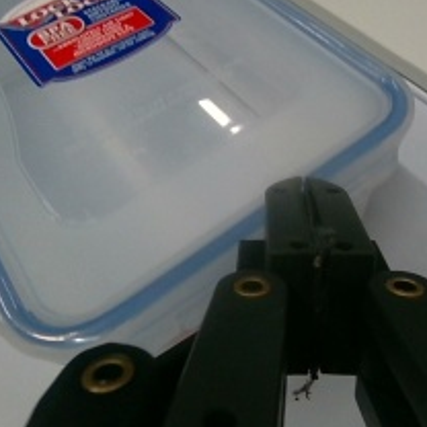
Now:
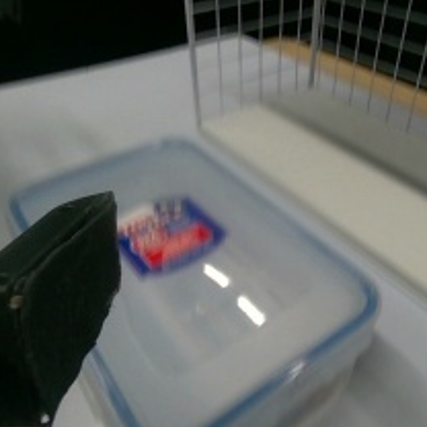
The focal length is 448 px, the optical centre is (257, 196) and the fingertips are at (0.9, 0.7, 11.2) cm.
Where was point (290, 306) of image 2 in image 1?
[273, 114]
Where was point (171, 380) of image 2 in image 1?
[83, 225]
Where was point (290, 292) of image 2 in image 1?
[274, 93]
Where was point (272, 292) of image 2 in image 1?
[244, 94]
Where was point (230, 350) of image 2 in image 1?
[185, 172]
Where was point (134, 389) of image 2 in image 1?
[19, 243]
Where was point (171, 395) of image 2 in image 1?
[78, 247]
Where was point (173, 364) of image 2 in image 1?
[88, 200]
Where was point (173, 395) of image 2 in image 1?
[81, 247]
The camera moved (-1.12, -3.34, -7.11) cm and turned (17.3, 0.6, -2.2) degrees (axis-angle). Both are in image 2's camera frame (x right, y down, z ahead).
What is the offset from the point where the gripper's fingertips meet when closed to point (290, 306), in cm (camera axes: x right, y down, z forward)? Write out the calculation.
Same point in image 1: (273, 114)
Lens distortion: small
Corrected for the turn = (273, 114) rotated by (-17.3, -0.6, 2.2) degrees = (269, 251)
Shift in y = 251 - 306 = -55 px
Pixels from centre = 251 - 196 = 55 px
Depth = (focal length · move down - pixels from centre · move ahead) / shift = (448 · (-3.34) - 55 · (-7.11)) / (-55) = (-1496.32 - (-391.05)) / (-55) = -1105.27 / (-55) = 20.1 cm
Right of the camera = (x - centre x) · depth / focal length = (290 - 257) · 20.1 / 448 = 1.5 cm
Down from the camera = (y - centre y) · depth / focal length = (306 - 196) · 20.1 / 448 = 4.9 cm
From the fingertips = (right, down, depth) - fingertips = (1.5, 4.9, 20.1) - (0.9, 0.7, 11.2) = (0.6, 4.2, 8.9) cm
Between the fingers? no
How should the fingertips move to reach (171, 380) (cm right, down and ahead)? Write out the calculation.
Same point in image 1: (83, 225)
Lens distortion: small
Corrected for the turn = (83, 225) rotated by (-17.3, -0.6, 2.2) degrees = (62, 361)
Shift in x = 62 - 171 = -109 px
Pixels from centre = 62 - 257 = -195 px
Depth = (focal length · move right - pixels from centre · move ahead) / shift = (448 · (-1.12) - (-195) · (-7.11)) / (-109) = (-501.76 - 1386.45) / (-109) = -1888.21 / (-109) = 17.3 cm
Right of the camera = (x - centre x) · depth / focal length = (171 - 257) · 17.3 / 448 = -3.3 cm
Down from the camera = (y - centre y) · depth / focal length = (380 - 196) · 17.3 / 448 = 7.1 cm
From the fingertips = (right, down, depth) - fingertips = (-3.3, 7.1, 17.3) - (0.9, 0.7, 11.2) = (-4.2, 6.4, 6.1) cm
Between the fingers? no
